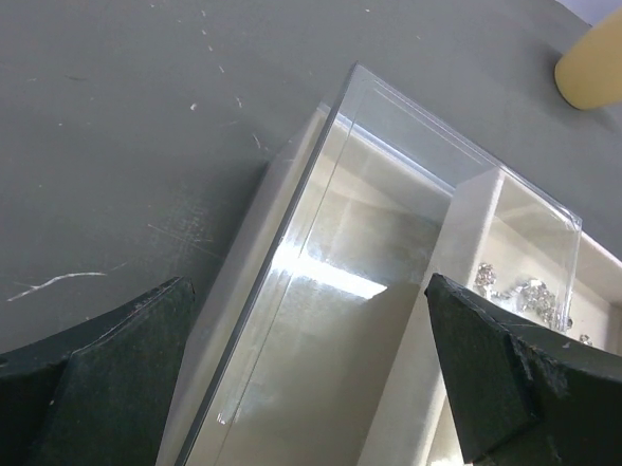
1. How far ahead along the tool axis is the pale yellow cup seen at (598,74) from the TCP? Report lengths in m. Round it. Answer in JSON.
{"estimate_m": 0.28}
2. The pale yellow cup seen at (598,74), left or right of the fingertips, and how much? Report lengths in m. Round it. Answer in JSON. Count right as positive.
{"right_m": 0.27}
